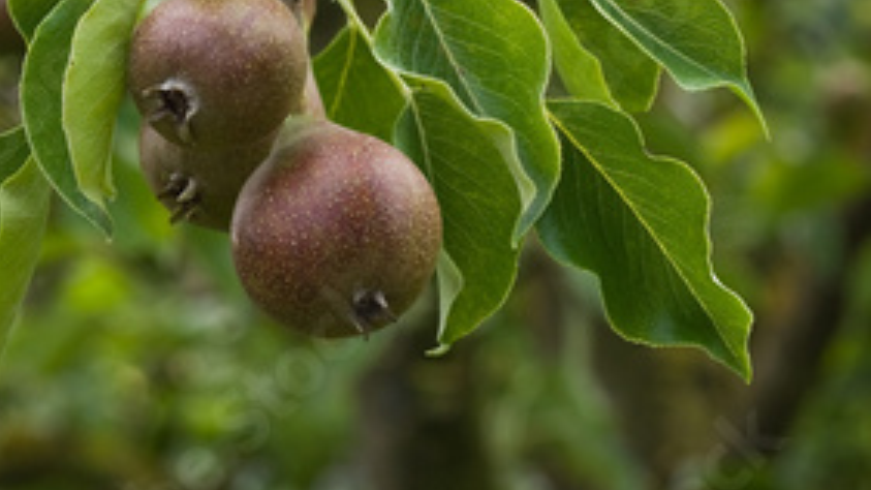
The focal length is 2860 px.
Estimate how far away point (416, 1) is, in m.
0.578
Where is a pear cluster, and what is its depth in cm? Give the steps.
Pixel: (277, 165)
Endpoints: (156, 4), (395, 317)
Span in the image = √((395 − 156)² + (317 − 4)²) = 394 px
Actual span ≈ 7.6 cm
Distance from the camera = focal length × actual span ÷ span in the image = 2860 × 7.6 ÷ 394 = 55.2 cm
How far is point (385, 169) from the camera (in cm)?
55.4
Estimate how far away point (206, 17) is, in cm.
54.8
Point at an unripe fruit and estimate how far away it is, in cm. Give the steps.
Pixel: (336, 231)
Endpoints: (320, 122), (348, 336)
Span in the image = √((348 − 320)² + (336 − 122)²) = 216 px
Actual span ≈ 4.2 cm
Distance from the camera = focal length × actual span ÷ span in the image = 2860 × 4.2 ÷ 216 = 55.6 cm
